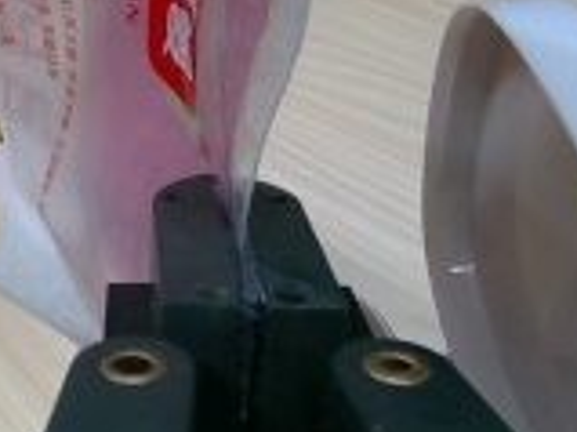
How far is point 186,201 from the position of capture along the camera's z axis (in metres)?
0.10

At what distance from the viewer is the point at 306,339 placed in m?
0.08

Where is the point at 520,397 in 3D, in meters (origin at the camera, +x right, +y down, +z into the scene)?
(0.044, 0.035, 0.163)

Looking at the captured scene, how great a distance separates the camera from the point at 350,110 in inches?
14.85

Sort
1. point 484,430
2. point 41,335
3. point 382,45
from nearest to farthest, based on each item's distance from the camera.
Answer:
point 484,430, point 41,335, point 382,45

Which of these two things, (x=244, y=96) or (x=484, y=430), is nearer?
(x=484, y=430)

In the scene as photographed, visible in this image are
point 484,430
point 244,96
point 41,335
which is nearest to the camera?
point 484,430

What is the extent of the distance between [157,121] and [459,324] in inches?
3.50

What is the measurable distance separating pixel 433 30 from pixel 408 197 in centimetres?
11.6

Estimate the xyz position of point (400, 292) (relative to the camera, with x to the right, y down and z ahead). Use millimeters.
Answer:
(40, 28, 306)

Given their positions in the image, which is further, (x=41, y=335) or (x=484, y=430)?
(x=41, y=335)

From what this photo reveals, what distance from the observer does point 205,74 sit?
0.313 feet

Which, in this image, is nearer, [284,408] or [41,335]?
[284,408]

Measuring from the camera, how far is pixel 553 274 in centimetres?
14.7

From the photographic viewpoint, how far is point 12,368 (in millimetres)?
297

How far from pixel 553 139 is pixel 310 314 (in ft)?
0.24

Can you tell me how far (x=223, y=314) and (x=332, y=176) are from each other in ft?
0.90

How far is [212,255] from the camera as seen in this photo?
0.09 metres

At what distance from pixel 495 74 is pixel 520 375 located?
0.193ft

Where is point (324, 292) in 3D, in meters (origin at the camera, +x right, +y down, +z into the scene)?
(0.003, 0.008, 0.083)

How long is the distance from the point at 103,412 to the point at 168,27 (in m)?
0.05

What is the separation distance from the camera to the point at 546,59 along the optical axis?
107 mm

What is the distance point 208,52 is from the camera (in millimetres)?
93
